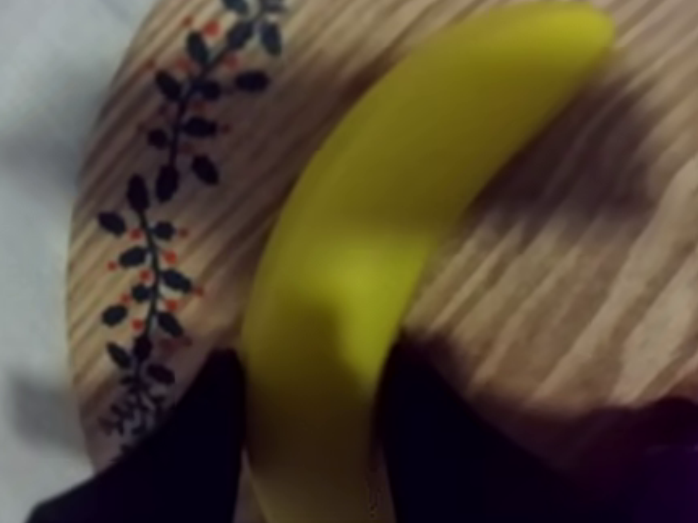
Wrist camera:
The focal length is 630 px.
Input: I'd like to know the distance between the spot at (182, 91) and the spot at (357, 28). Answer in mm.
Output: approx. 44 millimetres
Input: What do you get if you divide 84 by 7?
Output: Twelve
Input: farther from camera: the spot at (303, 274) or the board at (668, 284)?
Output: the board at (668, 284)
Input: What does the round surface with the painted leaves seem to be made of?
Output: It seems to be made of wood, judging by its grain.
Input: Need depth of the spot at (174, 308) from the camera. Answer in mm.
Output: approx. 151 millimetres
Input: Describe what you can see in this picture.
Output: A yellow banana is held between two dark gripper fingers over a round, striped surface decorated with a painted sprig pattern, with a pale surface at the left.
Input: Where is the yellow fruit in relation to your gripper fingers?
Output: It is between your two dark gripper fingers.
